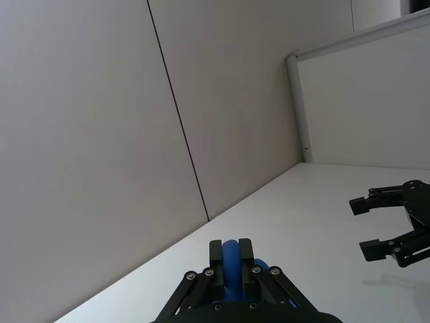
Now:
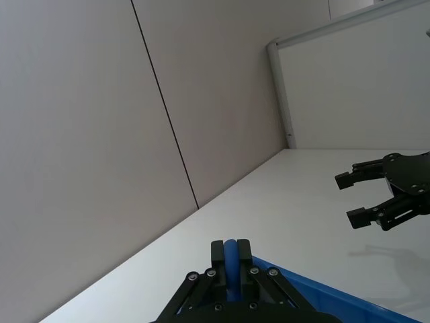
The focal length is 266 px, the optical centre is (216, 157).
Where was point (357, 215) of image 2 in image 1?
[371, 247]
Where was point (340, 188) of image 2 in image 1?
[355, 213]
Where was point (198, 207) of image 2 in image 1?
[209, 219]
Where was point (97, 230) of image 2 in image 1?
[105, 238]
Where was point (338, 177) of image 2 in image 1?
[353, 202]
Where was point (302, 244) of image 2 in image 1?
[313, 267]
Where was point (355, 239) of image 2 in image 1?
[370, 267]
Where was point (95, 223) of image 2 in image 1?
[104, 231]
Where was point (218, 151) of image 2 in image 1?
[232, 163]
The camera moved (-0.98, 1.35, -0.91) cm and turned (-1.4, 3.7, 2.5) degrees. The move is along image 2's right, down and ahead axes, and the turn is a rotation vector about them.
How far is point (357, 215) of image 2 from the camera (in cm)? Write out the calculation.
In image 1: (371, 247)
Lens distortion: small
With the camera's turn undone = (371, 247) rotated by (1.4, -3.7, -2.5) degrees = (351, 231)
Parallax in y = 231 − 215 = 16 px
Pixels from centre = 231 − 157 = 74 px
Depth = (focal length × move down − pixels from centre × move ahead) ÷ parallax = (266 × 1.35 − 74 × (-0.91)) ÷ 16 = (359.1 − (-67.34)) ÷ 16 = 426.44 ÷ 16 = 26.7 cm
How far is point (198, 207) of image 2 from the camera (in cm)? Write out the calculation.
In image 1: (209, 219)
Lens distortion: small
With the camera's turn undone = (209, 219) rotated by (1.4, -3.7, -2.5) degrees = (194, 213)
Parallax in y = 213 − 207 = 6 px, too small to triangulate
Depth by eye ≈ 68.3 cm
